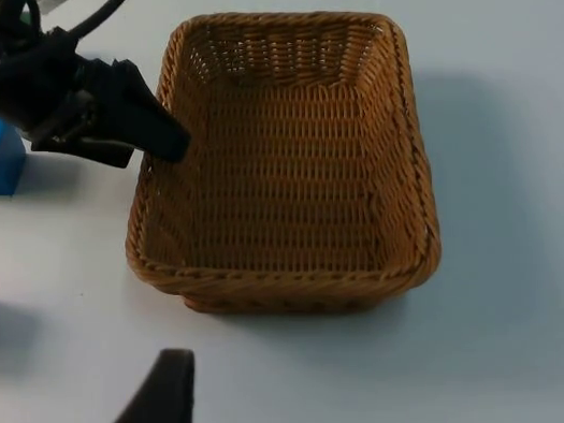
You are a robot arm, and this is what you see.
Input: Quick check: width of the basket?
[A] 9.2 centimeters
[B] 19.6 centimeters
[C] 13.4 centimeters
Output: [B]
Input: From this vantage point, how far off is the basket?
[A] 18.5 centimeters
[B] 54.5 centimeters
[C] 93.6 centimeters
[D] 31.7 centimeters
Output: [B]
